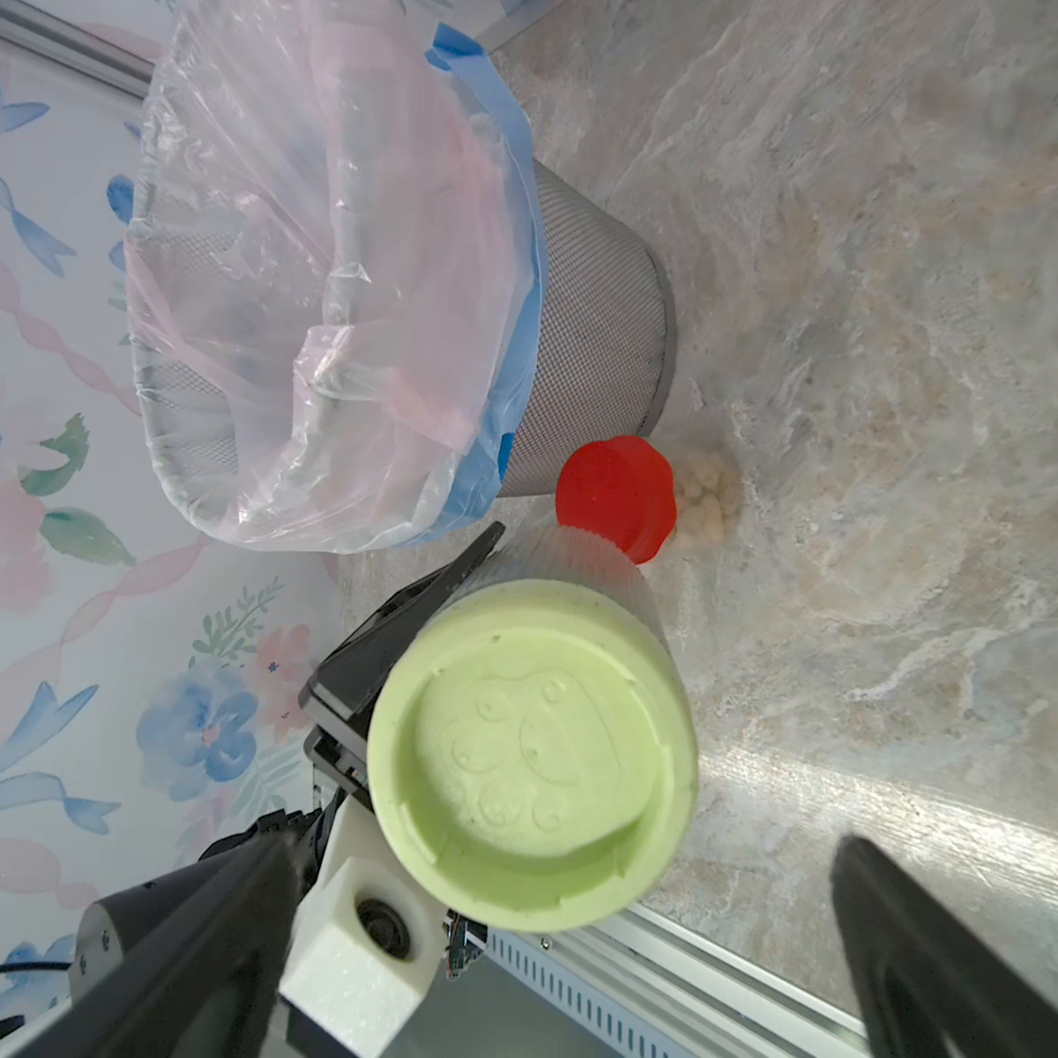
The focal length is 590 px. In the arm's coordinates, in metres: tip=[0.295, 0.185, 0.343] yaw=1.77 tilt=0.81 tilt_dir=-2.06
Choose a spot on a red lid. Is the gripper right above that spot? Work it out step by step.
Red lid: pixel (615, 494)
Spot straight below the gripper: (708, 779)
Offset right in the picture ≈ -0.133 m
Offset up in the picture ≈ 0.074 m
Picture right, in the arm's axes = (cos(yaw), sin(yaw)) = (cos(1.77), sin(1.77)) = (-0.198, 0.980)
Picture up, in the arm's axes = (-sin(yaw), cos(yaw)) = (-0.980, -0.198)
Move = offset right × picture right + offset up × picture up = -0.133 × (-0.198, 0.980) + 0.074 × (-0.980, -0.198) = (-0.046, -0.145) m
Goal = tip + move = (0.295, 0.185) + (-0.046, -0.145) = (0.249, 0.040) m
Length of the move = √((-0.046)² + (-0.145)²) = 0.152 m
Lined up (within 0.02 m)? 0.152 ≥ 0.02, so no
